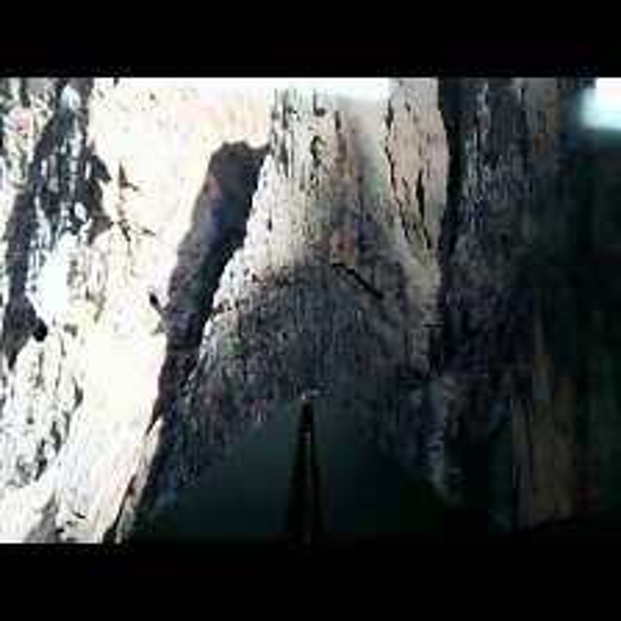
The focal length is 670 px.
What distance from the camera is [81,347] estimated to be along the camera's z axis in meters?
0.28
